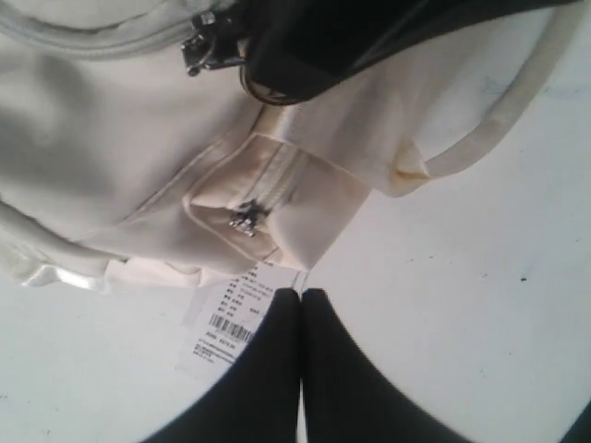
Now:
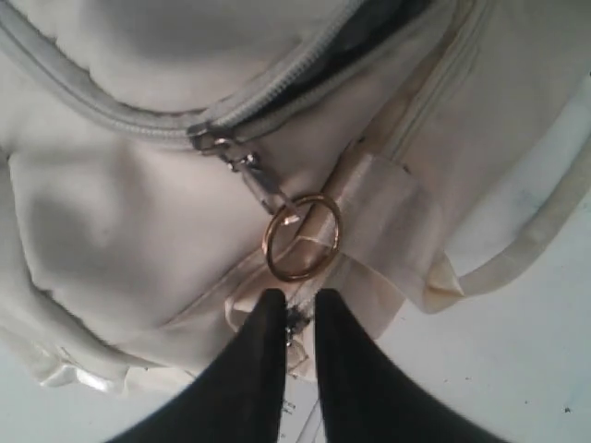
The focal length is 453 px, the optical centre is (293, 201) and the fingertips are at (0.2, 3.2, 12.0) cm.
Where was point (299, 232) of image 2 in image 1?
[254, 128]
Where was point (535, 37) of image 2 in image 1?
out of view
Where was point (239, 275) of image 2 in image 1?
[194, 172]
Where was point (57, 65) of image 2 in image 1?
out of view
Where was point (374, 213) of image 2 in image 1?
[330, 107]
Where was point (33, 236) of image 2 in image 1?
out of view
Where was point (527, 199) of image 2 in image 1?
[493, 83]
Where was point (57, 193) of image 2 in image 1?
out of view
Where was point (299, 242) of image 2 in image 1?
[255, 138]
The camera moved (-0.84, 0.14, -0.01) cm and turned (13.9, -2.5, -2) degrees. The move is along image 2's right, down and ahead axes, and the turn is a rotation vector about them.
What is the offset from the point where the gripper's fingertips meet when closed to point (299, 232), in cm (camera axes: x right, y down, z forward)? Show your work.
In image 1: (254, 128)
Lens distortion: small
With the camera's turn undone = (254, 128) rotated by (-13.9, 2.5, 2) degrees = (275, 238)
Parallax in x = 275 - 299 = -24 px
Pixels from centre = 275 - 293 = -18 px
Depth = (focal length · move right - pixels from centre · move ahead) / parallax = (453 · (-0.84) - (-18) · (-0.01)) / (-24) = (-380.52 - 0.18) / (-24) = -380.7 / (-24) = 15.9 cm
Right of the camera = (x - centre x) · depth / focal length = (299 - 293) · 15.9 / 453 = 0.2 cm
Down from the camera = (y - centre y) · depth / focal length = (232 - 201) · 15.9 / 453 = 1.1 cm
Offset = (right, down, depth) - fingertips = (0.2, 1.1, 15.9) - (0.2, 3.2, 12.0) = (0.0, -2.1, 3.9) cm
Is that point where the fingertips would close? no
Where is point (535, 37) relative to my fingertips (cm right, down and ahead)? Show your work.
In image 1: out of view, so can't triangulate
Estimated depth ≈ 25.3 cm
Right of the camera ≈ 13.3 cm
Down from the camera ≈ -9.0 cm
Offset = (right, down, depth) - fingertips = (13.3, -9.0, 25.3) - (0.2, 3.2, 12.0) = (13.1, -12.2, 13.3) cm
Is that point where the fingertips would close? no
